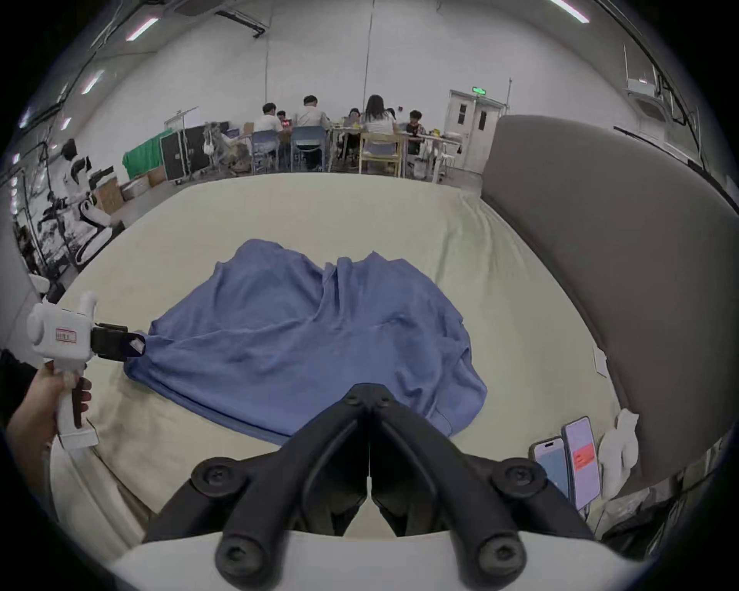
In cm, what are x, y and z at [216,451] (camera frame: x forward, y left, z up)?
(19.2, 20.1, -20.4)

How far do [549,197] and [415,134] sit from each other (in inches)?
117.95

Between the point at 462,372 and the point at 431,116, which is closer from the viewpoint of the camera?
the point at 462,372

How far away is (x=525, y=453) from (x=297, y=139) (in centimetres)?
340.8

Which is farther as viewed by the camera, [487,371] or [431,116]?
[431,116]

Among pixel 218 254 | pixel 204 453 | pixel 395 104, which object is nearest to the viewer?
pixel 204 453

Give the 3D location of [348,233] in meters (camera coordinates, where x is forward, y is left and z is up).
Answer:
(0.596, 0.057, 0.175)

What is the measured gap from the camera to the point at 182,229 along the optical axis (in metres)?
0.61

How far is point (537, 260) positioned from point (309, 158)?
3572 millimetres

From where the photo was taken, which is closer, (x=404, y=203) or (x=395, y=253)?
(x=395, y=253)

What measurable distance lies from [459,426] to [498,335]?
7.96 inches

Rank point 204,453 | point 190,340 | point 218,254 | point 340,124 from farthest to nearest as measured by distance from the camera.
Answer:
point 340,124 → point 218,254 → point 190,340 → point 204,453

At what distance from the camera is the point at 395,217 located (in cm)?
70.1

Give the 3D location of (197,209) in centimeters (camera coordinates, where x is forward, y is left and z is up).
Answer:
(74.9, 78.6, 39.4)

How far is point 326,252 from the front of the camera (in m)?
0.52

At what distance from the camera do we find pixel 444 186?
1.15 m

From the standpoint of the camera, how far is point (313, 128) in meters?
2.28

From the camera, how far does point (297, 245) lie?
0.54m

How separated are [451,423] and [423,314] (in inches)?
6.97

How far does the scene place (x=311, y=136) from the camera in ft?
7.79

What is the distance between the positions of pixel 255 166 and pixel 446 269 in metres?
4.15

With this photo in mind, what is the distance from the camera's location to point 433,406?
0.858 ft

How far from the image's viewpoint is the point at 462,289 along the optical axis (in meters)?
0.45
